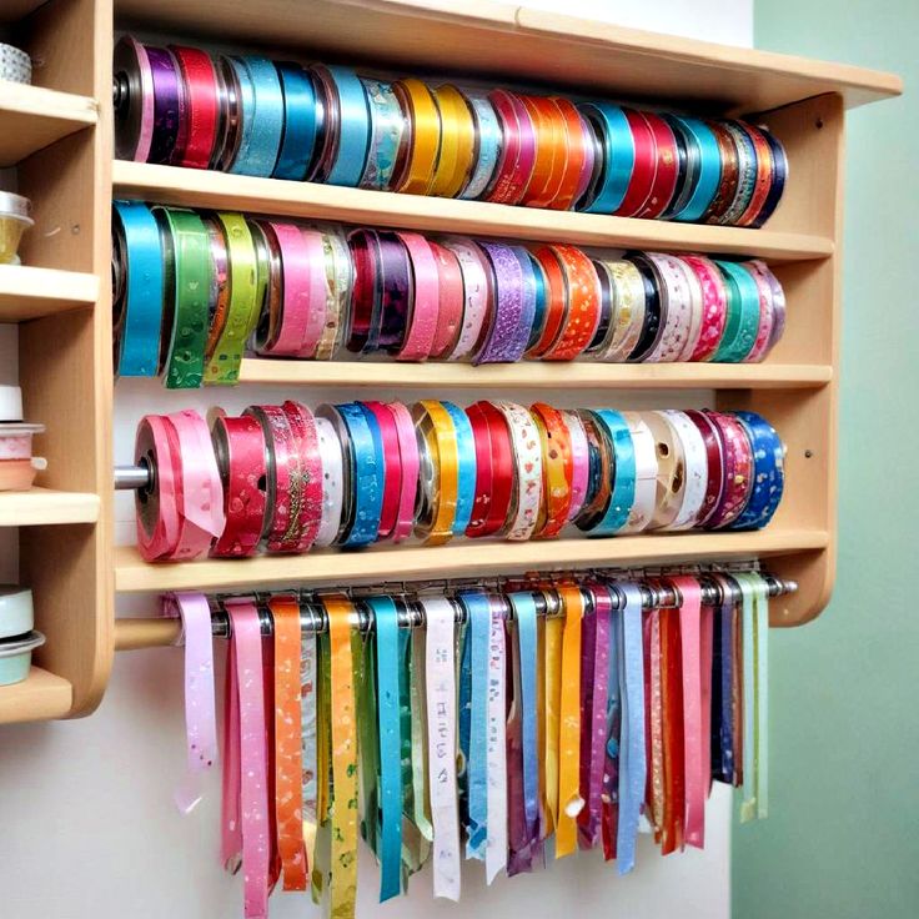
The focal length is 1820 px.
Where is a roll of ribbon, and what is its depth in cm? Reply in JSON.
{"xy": [185, 296], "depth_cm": 107.4}
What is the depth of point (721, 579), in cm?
130.6
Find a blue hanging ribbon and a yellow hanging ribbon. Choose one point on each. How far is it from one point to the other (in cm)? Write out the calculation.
Blue hanging ribbon: at (629, 727), depth ≈ 126.6 cm
Yellow hanging ribbon: at (568, 727), depth ≈ 125.2 cm
Gap in the image plane ≈ 4.4 cm
Depth gap = 126.6 − 125.2 = 1.4 cm
Total distance = √(gap in the image plane² + depth gap²) = √(4.4² + 1.4²) = 4.6 cm
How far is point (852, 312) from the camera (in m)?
1.40
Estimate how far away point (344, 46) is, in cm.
116.9
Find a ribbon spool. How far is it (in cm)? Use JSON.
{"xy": [177, 488], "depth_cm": 107.5}
